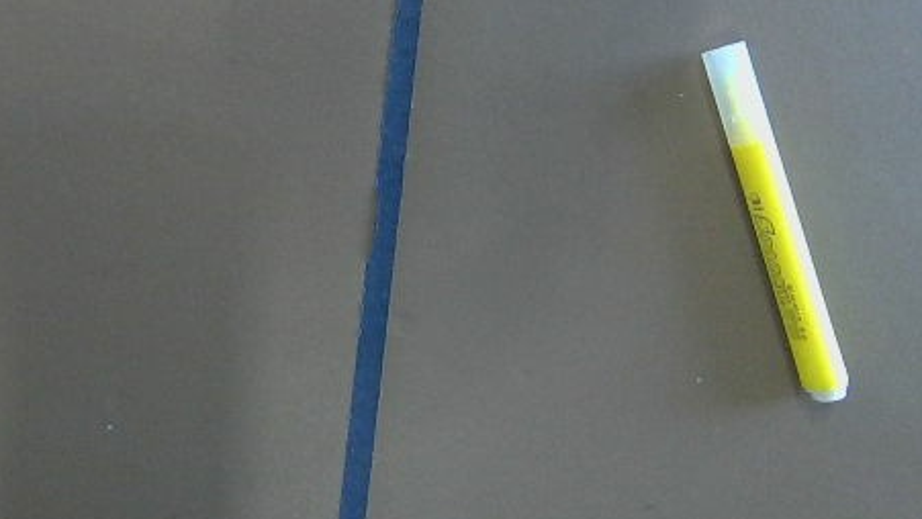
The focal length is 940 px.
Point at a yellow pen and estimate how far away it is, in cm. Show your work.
Location: (732, 80)
Edges: (722, 48), (830, 400)
Apparent span = sqrt((830 - 722)^2 + (400 - 48)^2) = 368 px
Actual span: about 13.0 cm
Distance from the camera = focal length * actual span / apparent span = 940 * 13.0 / 368 = 33.2 cm
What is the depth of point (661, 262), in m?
0.344
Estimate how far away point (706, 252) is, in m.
0.344
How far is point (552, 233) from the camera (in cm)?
34.4
